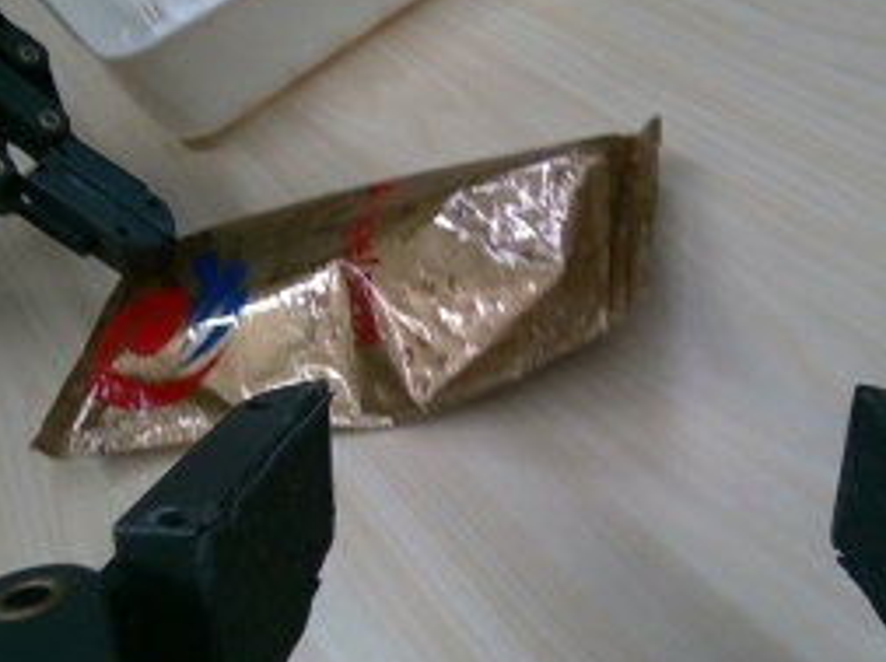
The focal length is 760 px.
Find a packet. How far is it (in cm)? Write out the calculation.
Location: (411, 288)
Edge pixels: (67, 378), (651, 243)
Apparent size = √((651 - 67)² + (378 - 243)²) = 599 px
Physical size ≈ 18.8 cm
Depth = focal length × physical size / apparent size = 760 × 18.8 / 599 = 23.9 cm
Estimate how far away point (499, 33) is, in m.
0.32
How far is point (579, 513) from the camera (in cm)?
19.6
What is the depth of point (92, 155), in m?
0.23
